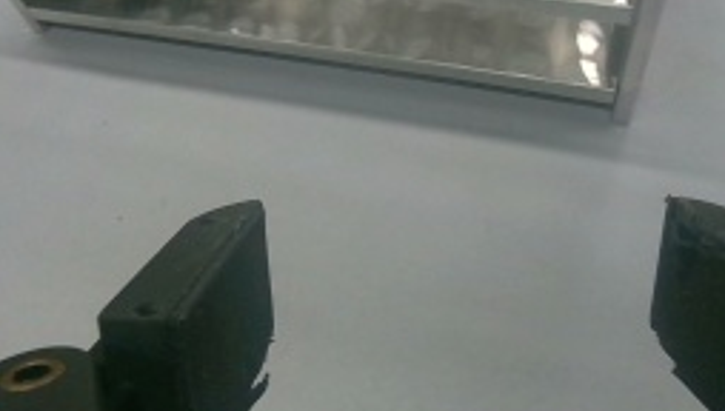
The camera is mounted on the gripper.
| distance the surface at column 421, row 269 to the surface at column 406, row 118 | 6.1 cm |
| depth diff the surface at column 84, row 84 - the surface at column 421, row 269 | 7.3 cm |
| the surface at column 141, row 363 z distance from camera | 7.1 cm |
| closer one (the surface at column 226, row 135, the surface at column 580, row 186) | The surface at column 580, row 186 |
